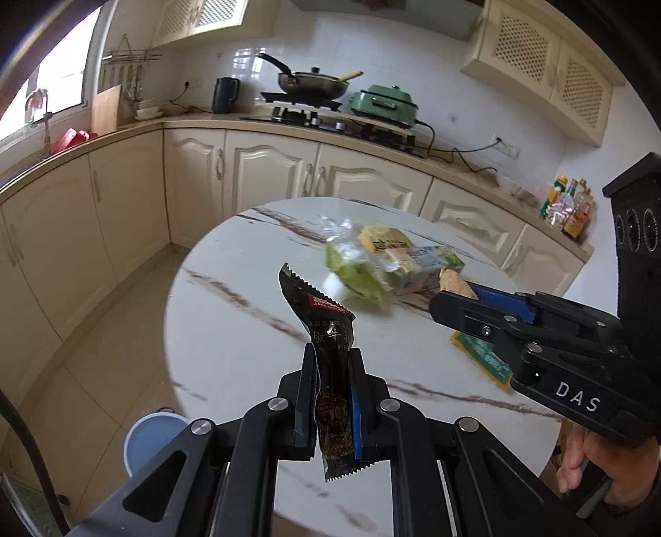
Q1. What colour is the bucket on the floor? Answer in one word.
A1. Blue

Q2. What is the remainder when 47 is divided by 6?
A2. The remainder is 5

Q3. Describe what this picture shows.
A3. A gripper is in front of a round marble-patterned table with packets on it, in a kitchen with cream cabinets, a stove and a curved counter.

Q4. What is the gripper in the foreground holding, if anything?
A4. It is holding a dark snack wrapper upright between its jaws.

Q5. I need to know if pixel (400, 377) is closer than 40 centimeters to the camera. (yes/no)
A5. Yes

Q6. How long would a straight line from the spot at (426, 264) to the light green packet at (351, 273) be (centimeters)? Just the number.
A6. 11.6

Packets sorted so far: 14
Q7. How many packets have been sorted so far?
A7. 14 packets

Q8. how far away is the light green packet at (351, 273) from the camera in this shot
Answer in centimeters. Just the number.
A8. 28.4

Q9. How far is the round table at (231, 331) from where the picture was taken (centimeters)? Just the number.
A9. 23.9

